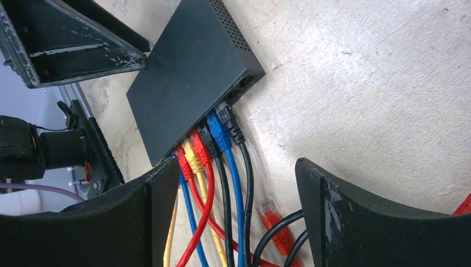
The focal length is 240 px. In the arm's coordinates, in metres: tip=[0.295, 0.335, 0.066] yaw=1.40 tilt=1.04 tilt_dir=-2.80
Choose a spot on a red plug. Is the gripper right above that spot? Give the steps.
Red plug: pixel (189, 173)
Spot straight below the gripper: (279, 172)
Gap right in the image ≈ -0.093 m
Gap up in the image ≈ -0.007 m
Image right, in the arm's axes = (cos(yaw), sin(yaw)) = (cos(1.40), sin(1.40)) = (0.170, 0.985)
Image up, in the arm's axes = (-sin(yaw), cos(yaw)) = (-0.985, 0.170)
Move = gap right × image right + gap up × image up = -0.093 × (0.170, 0.985) + (-0.007) × (-0.985, 0.170) = (-0.009, -0.093) m
New position = tip + move = (0.295, 0.335) + (-0.009, -0.093) = (0.286, 0.242) m
Distance to move = √((-0.009)² + (-0.093)²) = 0.093 m
Lined up (within 0.02 m)? 0.093 ≥ 0.02, so no
